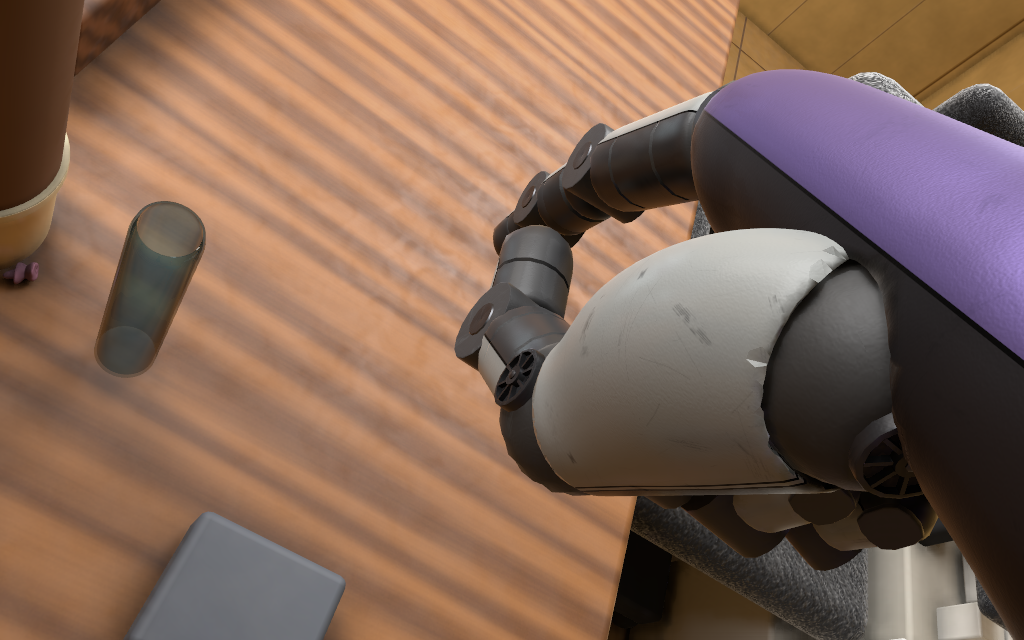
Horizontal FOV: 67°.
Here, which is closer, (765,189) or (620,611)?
(765,189)

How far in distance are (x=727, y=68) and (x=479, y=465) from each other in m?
2.588

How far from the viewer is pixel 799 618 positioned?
1.240 m

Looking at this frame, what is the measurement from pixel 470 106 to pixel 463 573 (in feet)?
1.797

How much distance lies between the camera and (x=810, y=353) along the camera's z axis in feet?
0.396

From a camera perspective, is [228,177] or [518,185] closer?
[228,177]

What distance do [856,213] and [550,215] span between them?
0.609ft

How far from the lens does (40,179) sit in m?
0.518

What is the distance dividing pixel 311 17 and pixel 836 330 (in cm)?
86.1

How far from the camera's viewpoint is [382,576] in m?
0.638

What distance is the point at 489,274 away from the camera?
0.840 meters

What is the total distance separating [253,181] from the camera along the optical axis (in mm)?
733

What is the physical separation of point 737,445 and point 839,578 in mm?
1307

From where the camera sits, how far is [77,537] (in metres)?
0.537

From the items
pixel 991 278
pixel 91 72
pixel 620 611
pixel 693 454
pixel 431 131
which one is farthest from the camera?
pixel 620 611

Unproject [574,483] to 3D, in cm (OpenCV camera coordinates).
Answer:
(1.5, 3.8, 18.1)

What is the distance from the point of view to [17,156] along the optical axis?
47.5 centimetres

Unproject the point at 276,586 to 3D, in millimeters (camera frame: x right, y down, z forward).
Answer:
(-167, 189, 549)

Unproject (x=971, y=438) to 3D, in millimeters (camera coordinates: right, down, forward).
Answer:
(57, 15, 96)

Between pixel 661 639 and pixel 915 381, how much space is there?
1.574 m

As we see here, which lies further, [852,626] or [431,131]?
[852,626]

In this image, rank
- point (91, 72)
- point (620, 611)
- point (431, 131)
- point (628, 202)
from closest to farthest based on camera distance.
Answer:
1. point (628, 202)
2. point (91, 72)
3. point (431, 131)
4. point (620, 611)

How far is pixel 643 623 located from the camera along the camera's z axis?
1563 mm
